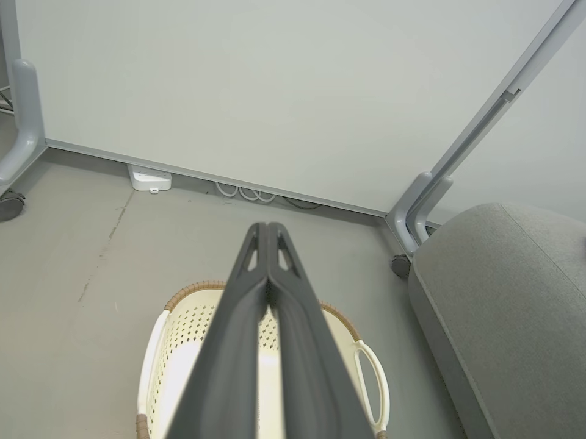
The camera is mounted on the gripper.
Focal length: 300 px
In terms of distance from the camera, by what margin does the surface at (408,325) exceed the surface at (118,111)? 13.9 cm.
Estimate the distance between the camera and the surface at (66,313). 46.0 cm.
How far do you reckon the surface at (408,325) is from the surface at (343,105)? 53.5 cm.
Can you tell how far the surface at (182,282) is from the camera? 58.0 cm.
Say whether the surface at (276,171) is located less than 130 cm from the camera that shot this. Yes.
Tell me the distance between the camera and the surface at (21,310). 43.5 cm.
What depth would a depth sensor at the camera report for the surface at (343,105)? 65.9 cm.
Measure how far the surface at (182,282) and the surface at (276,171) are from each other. 35.2 cm.
